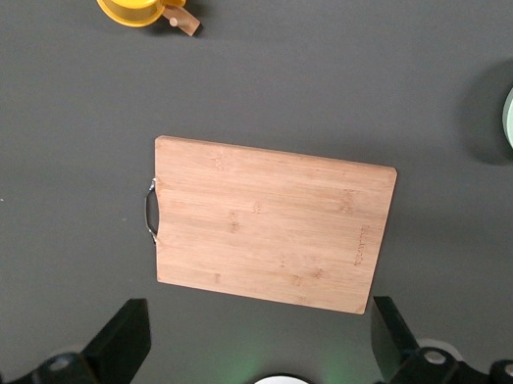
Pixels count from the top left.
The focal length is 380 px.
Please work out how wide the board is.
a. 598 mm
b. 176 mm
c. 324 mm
c
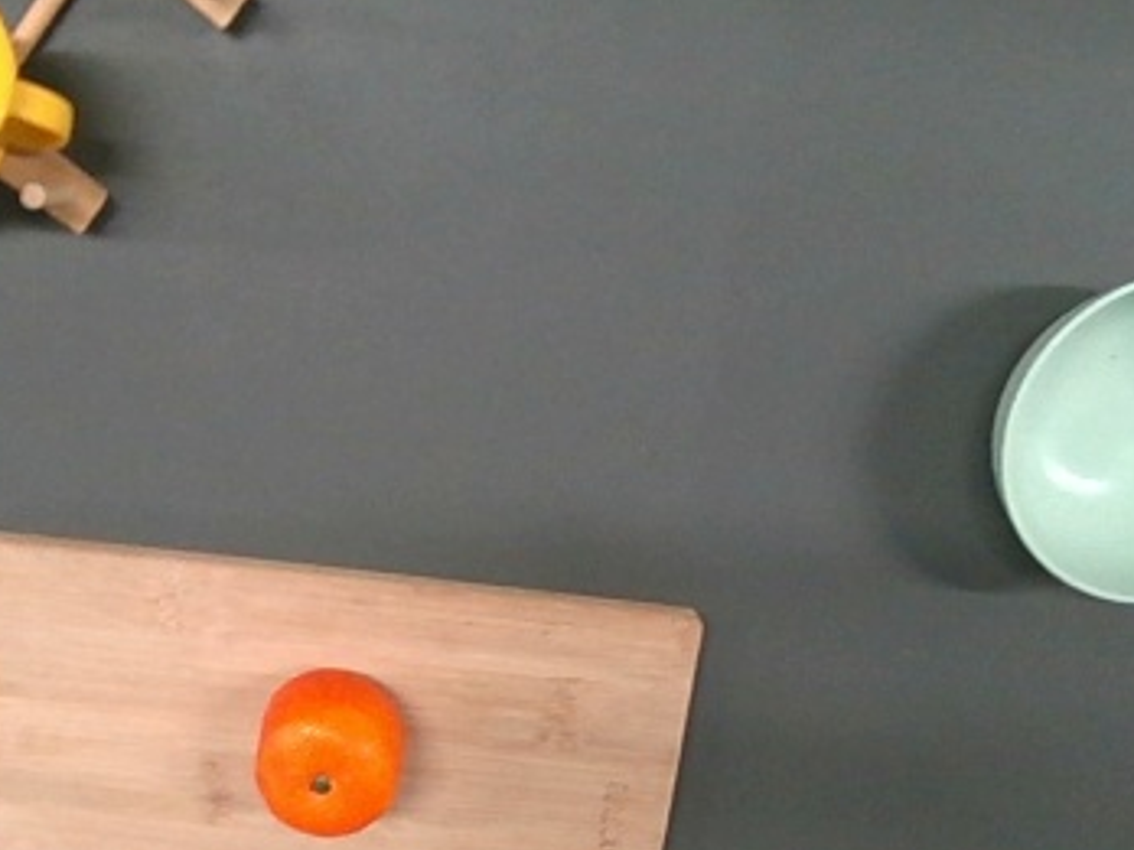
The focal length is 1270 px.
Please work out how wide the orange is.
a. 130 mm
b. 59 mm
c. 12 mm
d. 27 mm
b
